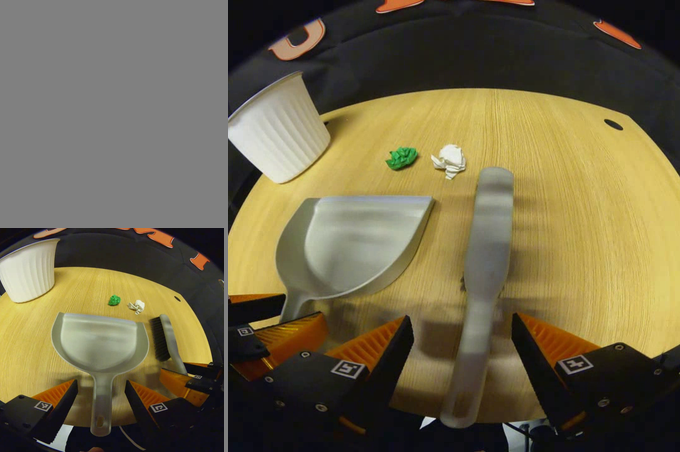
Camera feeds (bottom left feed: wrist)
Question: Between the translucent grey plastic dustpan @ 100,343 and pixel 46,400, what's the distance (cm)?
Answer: 14.1 cm

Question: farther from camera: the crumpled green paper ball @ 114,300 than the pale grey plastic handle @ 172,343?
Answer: Yes

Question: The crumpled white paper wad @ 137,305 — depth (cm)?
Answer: 24.1 cm

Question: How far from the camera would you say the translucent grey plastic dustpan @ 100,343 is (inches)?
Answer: 7.2 in

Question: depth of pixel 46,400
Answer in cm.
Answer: 6.8 cm

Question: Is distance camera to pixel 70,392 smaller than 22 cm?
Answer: Yes

